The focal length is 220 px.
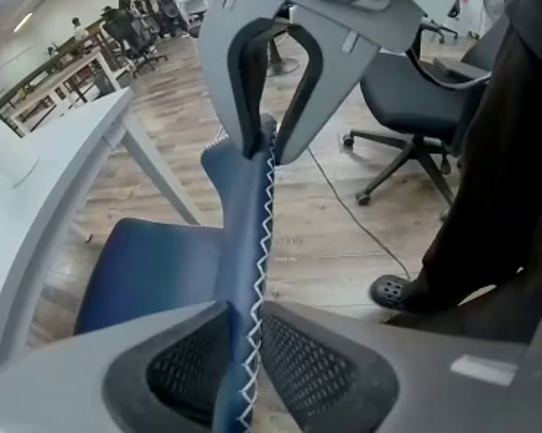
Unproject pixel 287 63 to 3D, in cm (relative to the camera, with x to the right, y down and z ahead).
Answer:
(19.9, -149.4, 187.7)

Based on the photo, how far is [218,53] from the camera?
0.106 meters

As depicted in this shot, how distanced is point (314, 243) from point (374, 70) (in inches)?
30.46

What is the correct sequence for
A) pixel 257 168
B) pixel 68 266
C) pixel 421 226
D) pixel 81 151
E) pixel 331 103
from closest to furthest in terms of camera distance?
pixel 331 103, pixel 257 168, pixel 81 151, pixel 421 226, pixel 68 266

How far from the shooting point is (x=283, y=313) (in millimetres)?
98

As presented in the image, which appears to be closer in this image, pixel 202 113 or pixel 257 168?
pixel 257 168

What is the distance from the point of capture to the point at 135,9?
2.795m

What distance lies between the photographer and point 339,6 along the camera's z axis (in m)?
0.080

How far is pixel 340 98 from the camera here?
117mm

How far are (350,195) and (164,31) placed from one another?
17.559ft

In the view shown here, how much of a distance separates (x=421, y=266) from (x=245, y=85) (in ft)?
3.212

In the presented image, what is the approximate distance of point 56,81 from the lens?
1315 mm

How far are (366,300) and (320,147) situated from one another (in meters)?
0.851

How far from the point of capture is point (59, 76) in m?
1.390

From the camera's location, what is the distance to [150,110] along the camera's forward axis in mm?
1954

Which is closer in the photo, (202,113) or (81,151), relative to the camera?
(81,151)

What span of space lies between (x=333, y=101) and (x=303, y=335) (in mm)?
121

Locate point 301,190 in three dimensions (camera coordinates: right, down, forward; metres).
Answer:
(0.153, -0.129, 1.115)

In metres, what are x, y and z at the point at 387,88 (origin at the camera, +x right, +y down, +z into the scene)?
(0.436, -0.454, 0.689)

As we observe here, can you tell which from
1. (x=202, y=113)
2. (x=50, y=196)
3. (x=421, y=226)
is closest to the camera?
(x=50, y=196)

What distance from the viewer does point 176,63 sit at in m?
2.660

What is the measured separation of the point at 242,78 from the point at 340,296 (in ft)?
2.859

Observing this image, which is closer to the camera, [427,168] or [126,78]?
[427,168]
